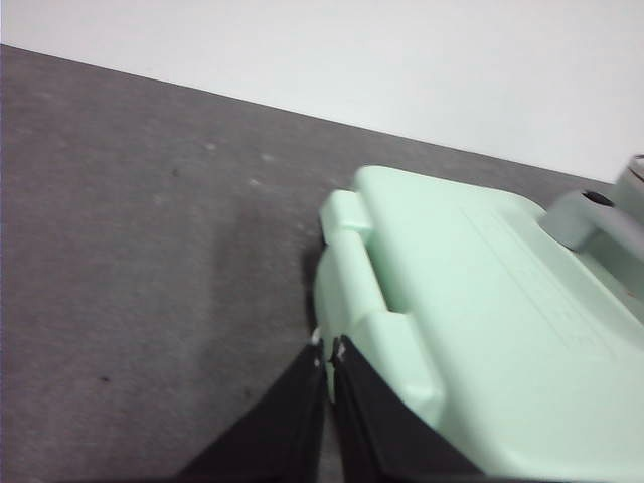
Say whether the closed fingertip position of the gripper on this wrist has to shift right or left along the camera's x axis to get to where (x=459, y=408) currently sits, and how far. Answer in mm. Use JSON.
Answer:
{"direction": "right", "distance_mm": 49}

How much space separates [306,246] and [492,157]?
0.534 metres

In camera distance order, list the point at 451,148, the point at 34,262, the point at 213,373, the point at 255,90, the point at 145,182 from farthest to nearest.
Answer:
the point at 451,148 → the point at 255,90 → the point at 145,182 → the point at 34,262 → the point at 213,373

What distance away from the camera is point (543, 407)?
18.0 centimetres

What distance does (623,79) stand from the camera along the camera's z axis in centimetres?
76.3

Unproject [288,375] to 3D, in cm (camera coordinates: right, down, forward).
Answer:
(-0.9, 2.9, 9.8)

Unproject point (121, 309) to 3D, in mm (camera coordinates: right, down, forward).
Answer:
(-125, 40, 275)

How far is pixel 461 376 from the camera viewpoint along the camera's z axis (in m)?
0.186

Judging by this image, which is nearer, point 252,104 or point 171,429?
point 171,429

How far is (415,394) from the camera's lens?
0.184 m

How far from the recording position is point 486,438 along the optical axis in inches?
6.56

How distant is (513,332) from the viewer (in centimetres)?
21.6

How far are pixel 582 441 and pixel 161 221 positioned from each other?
310 mm

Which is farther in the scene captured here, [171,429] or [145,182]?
[145,182]

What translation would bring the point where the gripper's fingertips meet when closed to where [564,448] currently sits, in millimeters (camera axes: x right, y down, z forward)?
(84, 46, 44)

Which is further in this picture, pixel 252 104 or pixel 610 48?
pixel 610 48

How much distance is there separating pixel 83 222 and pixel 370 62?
48.8 centimetres

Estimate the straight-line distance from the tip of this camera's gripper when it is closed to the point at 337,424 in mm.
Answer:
147

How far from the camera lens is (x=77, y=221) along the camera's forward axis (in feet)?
1.089

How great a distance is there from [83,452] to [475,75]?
707mm

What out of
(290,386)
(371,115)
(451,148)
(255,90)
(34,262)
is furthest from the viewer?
(451,148)

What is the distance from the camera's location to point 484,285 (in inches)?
9.66

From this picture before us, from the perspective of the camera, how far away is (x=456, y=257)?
26.4 centimetres

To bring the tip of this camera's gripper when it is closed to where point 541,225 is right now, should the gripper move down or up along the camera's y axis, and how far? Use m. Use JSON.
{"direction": "up", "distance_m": 0.041}

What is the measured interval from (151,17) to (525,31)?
53.3cm

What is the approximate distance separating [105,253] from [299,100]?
45.0cm

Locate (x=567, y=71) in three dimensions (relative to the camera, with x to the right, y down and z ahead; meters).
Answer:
(0.381, -0.273, 0.737)
